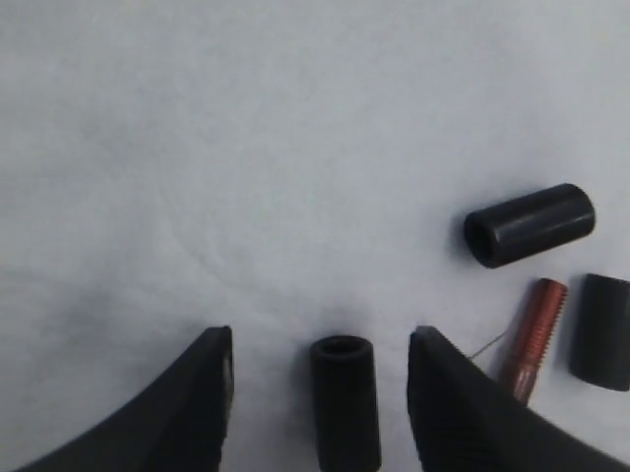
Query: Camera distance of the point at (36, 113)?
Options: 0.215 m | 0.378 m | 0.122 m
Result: 0.122 m
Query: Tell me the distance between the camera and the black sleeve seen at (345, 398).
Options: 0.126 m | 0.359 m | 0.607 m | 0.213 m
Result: 0.126 m
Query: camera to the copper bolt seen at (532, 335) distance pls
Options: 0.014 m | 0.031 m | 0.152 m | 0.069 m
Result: 0.152 m
